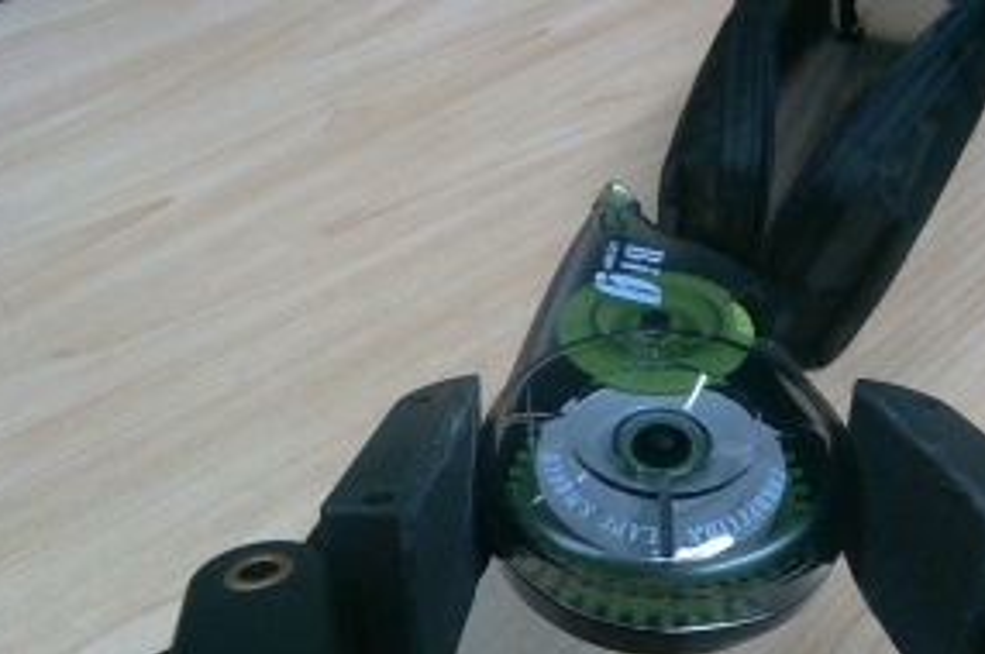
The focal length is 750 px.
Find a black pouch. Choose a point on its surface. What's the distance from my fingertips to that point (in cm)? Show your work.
Where the fingertips would meet: at (659, 463), depth: about 11.4 cm
Black pouch: at (766, 177), depth: about 18.6 cm
Ahead = object depth - fingertip depth = 18.6 - 11.4 = 7.2 cm
Right of the fingertips: about 3.3 cm
Down from the fingertips: about -6.7 cm
Straight-line distance = sqrt(ahead^2 + right^2 + down^2) = sqrt(7.2^2 + 3.3^2 + (-6.7)^2) = 10.4 cm
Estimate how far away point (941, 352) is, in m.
0.227
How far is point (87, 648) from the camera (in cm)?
17.8
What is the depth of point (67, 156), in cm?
28.9
